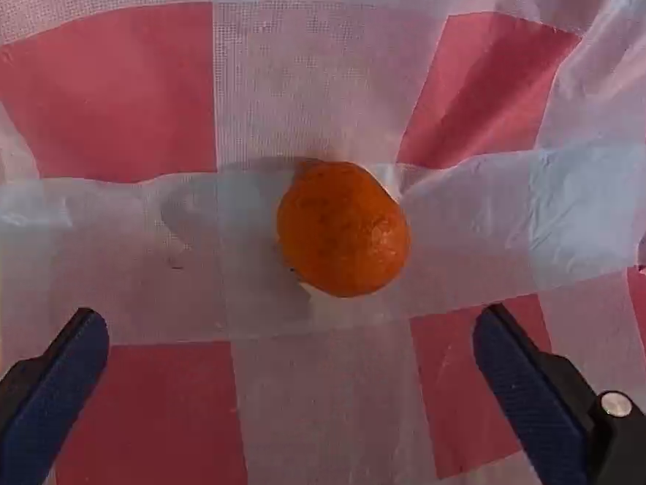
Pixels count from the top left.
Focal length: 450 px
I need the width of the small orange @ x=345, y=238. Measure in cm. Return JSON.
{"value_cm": 4.0}
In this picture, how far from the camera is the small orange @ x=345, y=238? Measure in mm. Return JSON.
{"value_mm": 117}
